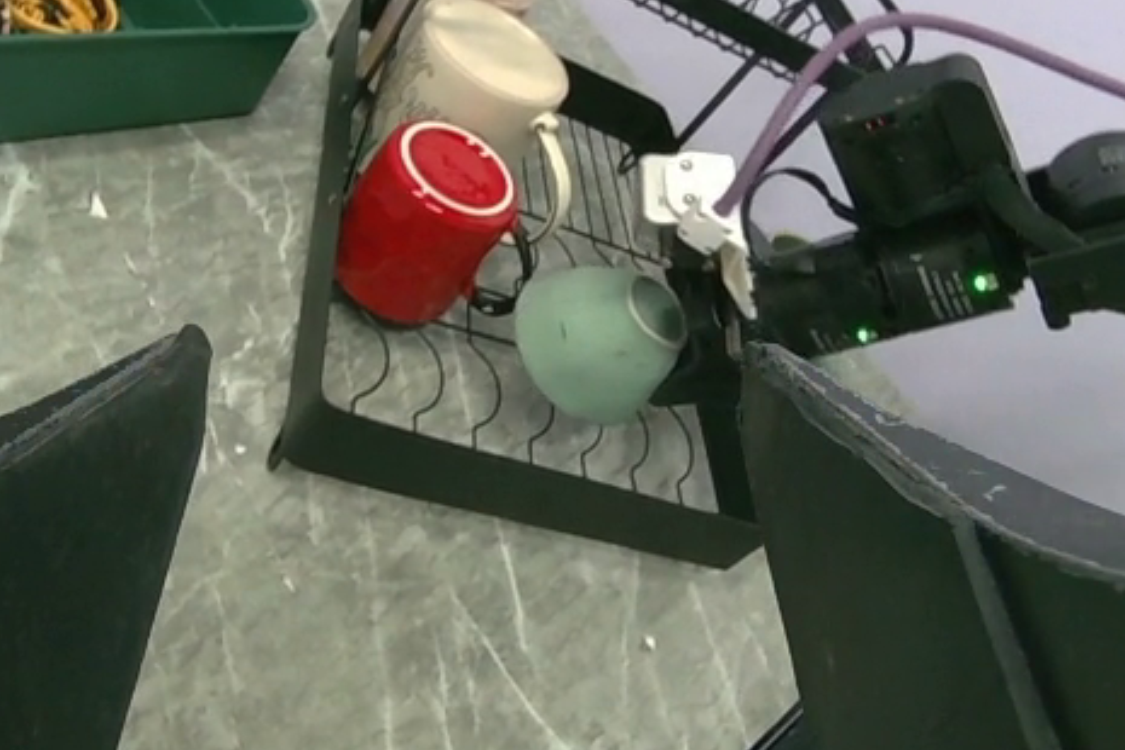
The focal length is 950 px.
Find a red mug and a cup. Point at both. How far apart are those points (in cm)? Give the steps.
Red mug: pixel (434, 199), depth ≈ 49.4 cm
Cup: pixel (596, 327), depth ≈ 48.6 cm
Gap in the image plane ≈ 10.6 cm
Depth gap = 49.4 − 48.6 = 0.8 cm
Straight-line distance = √(gap in the image plane² + depth gap²) = √(10.6² + 0.8²) = 10.6 cm
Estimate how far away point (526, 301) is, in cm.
51.1
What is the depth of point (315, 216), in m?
0.559
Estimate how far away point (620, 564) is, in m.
0.543
